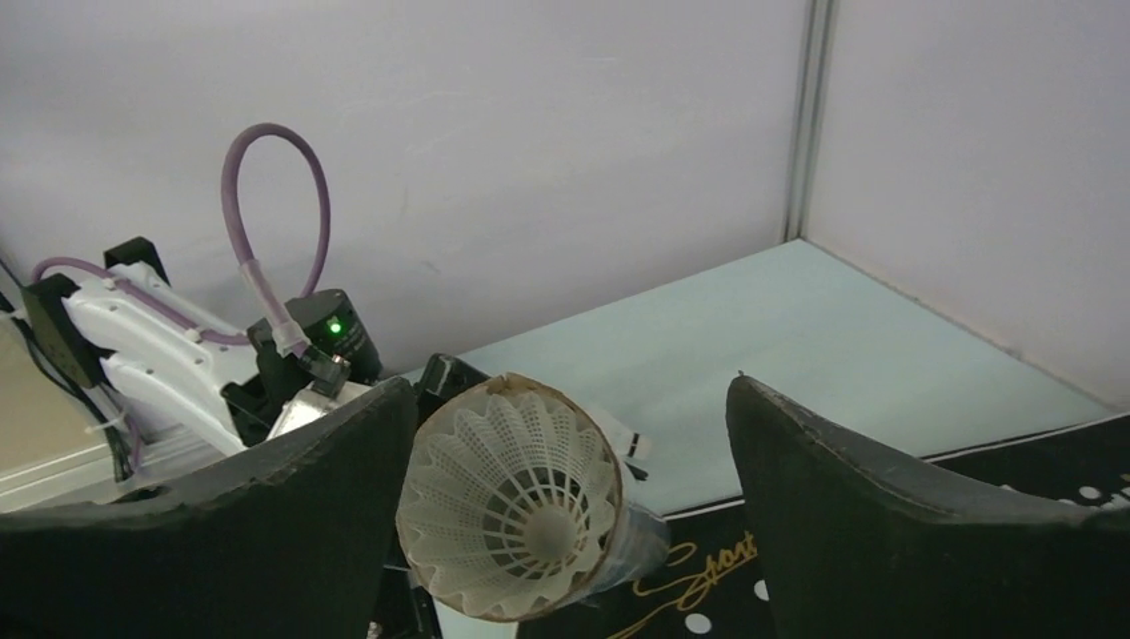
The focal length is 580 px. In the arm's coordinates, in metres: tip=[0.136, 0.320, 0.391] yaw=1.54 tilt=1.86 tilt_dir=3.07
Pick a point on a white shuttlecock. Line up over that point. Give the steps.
White shuttlecock: at (512, 495)
Going straight down, the gripper lands at: (581, 471)
Gap right in the image ≈ -0.023 m
Gap up in the image ≈ 0.007 m (measured in the arm's xy plane; from this camera angle, the point appears below the landing spot)
Image right, in the arm's axes = (cos(yaw), sin(yaw)) = (cos(1.54), sin(1.54)) = (0.031, 1.000)
Image up, in the arm's axes = (-sin(yaw), cos(yaw)) = (-1.000, 0.031)
Move = gap right · image right + gap up · image up = -0.023 · (0.031, 1.000) + 0.007 · (-1.000, 0.031) = (-0.008, -0.023) m
Goal = tip + move = (0.136, 0.320) + (-0.008, -0.023) = (0.128, 0.297) m
Distance to move = √((-0.008)² + (-0.023)²) = 0.024 m
Lined up before moving (within 0.02 m)? 0.024 ≥ 0.02, so no
